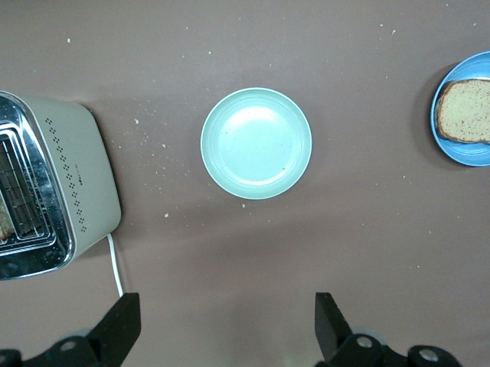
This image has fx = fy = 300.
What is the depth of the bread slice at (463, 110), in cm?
52.1
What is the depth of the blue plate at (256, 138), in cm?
53.8
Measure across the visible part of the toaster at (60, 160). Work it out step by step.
Physical span: about 25.1 cm
Edge pixels: (60, 101), (60, 267)
Apparent span = 267 - 101 = 166 px
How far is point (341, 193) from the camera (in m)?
0.572
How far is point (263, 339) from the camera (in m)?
0.633
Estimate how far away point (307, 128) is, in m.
0.527
